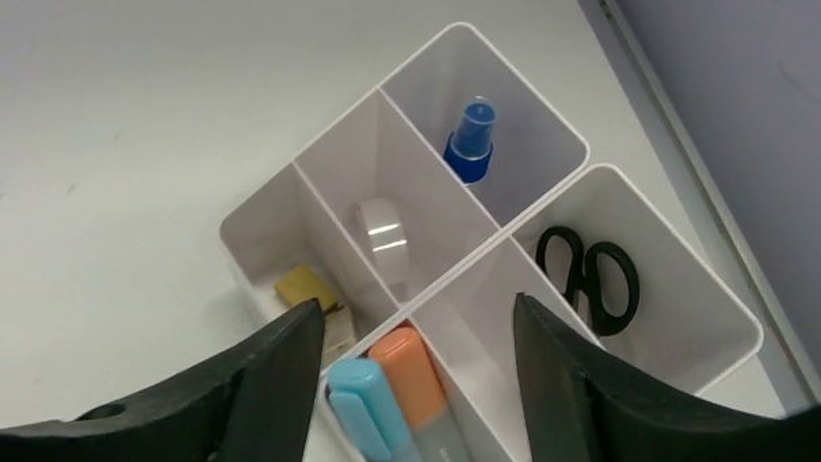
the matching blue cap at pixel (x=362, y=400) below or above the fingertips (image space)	below
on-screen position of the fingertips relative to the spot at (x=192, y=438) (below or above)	above
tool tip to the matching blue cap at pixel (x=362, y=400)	7.2 centimeters
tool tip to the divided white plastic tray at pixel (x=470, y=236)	10.6 centimeters
